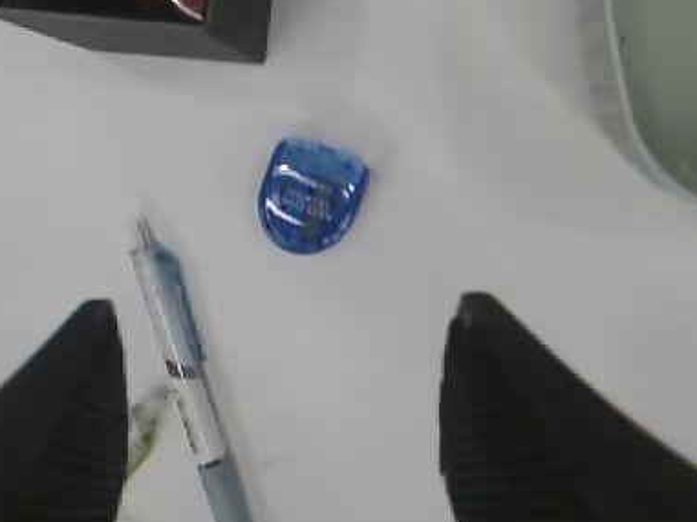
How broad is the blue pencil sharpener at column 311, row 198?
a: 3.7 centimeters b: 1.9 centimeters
a
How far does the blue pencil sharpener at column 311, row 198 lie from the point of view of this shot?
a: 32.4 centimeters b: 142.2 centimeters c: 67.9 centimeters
a
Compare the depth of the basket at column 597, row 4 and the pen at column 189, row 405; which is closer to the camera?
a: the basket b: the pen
a
